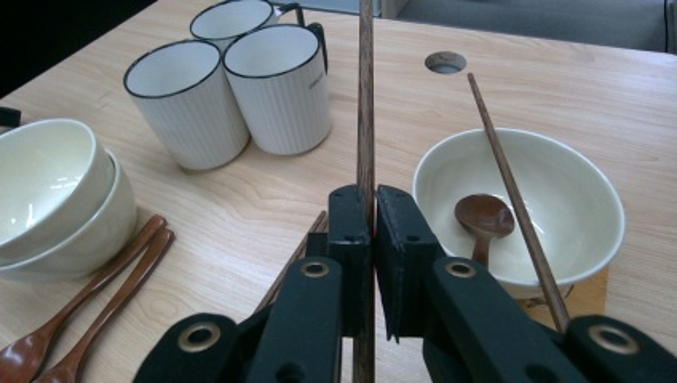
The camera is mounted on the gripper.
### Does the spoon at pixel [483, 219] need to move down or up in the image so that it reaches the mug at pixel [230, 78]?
Up

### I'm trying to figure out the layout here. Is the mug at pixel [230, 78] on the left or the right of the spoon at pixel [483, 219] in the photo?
Left

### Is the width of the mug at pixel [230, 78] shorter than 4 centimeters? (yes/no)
No

